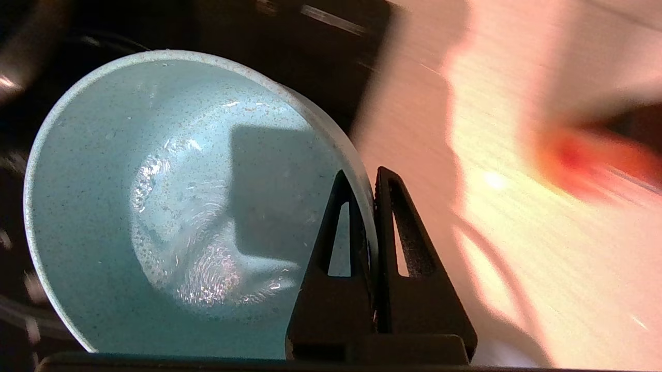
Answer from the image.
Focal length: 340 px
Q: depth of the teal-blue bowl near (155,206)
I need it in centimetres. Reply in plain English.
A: Somewhere near 17.8 cm.
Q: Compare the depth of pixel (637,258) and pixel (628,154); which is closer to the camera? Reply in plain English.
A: Pixel (628,154), I think.
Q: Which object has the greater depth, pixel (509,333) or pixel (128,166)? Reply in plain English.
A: That's pixel (509,333).
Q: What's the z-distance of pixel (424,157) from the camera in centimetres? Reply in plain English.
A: It's 21.6 cm away.
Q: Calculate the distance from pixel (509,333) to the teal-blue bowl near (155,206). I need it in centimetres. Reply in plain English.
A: 23.4 cm or so.
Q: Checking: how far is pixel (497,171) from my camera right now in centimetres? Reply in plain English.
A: I'd estimate 22.0 cm.
